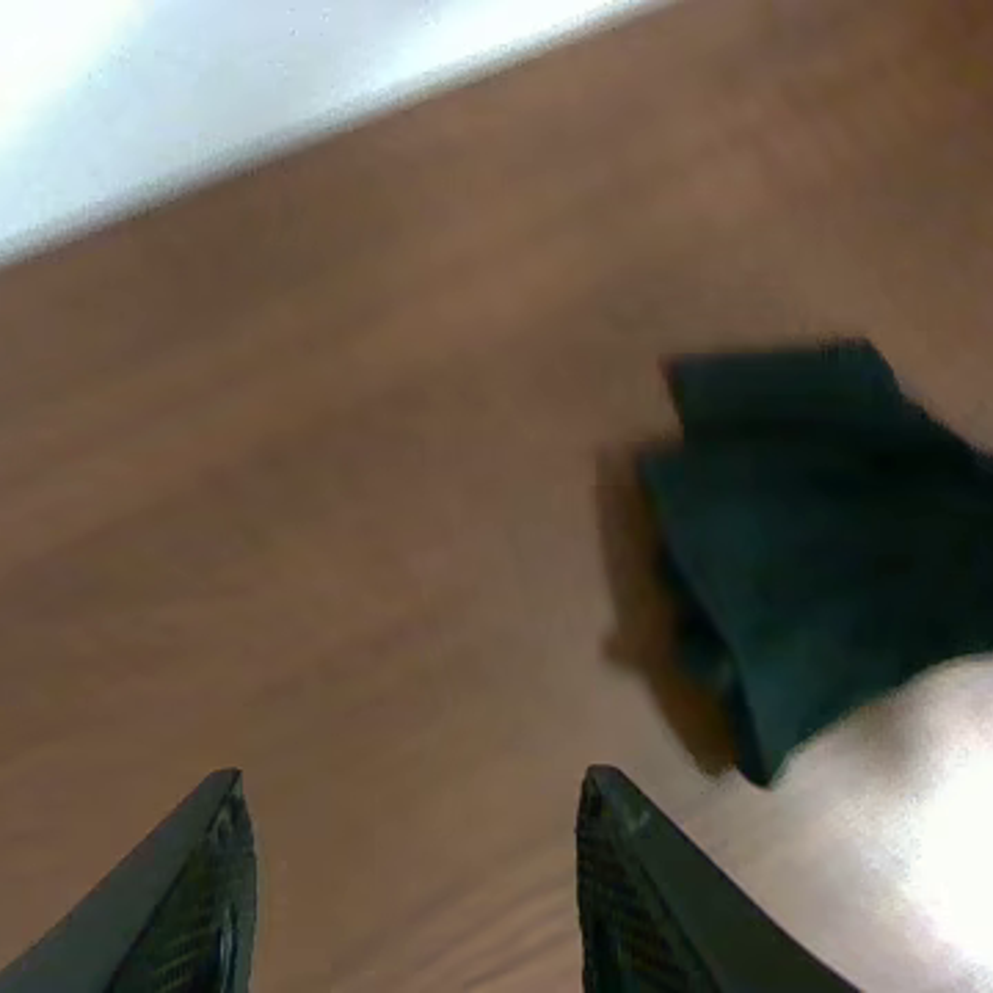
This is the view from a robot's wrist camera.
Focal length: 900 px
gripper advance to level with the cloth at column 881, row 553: 33.1 cm
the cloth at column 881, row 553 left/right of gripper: right
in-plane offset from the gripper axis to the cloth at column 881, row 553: 23.7 cm right, 15.6 cm down
